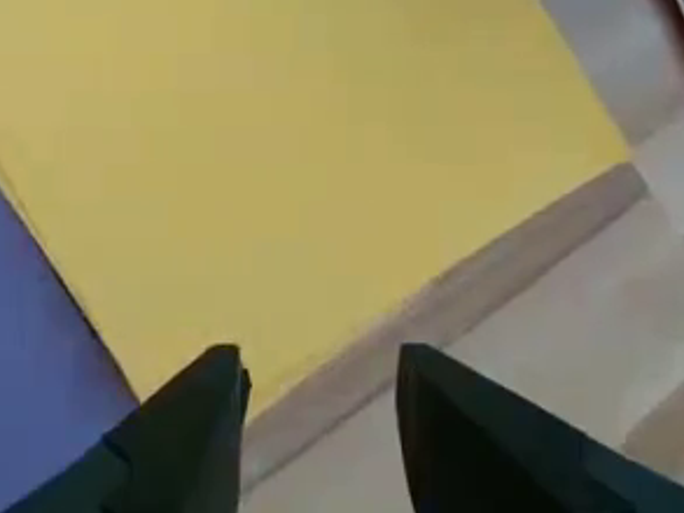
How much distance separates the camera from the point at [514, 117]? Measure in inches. Somewhere near 12.6 in.
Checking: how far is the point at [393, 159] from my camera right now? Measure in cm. Roughly 29.0 cm.
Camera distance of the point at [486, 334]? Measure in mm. It's roughly 291 mm from the lens.
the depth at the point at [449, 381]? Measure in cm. The point at [449, 381] sits about 9.4 cm away.
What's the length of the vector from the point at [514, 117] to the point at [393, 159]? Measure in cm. They're about 6.3 cm apart.
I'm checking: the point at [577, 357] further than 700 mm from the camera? no
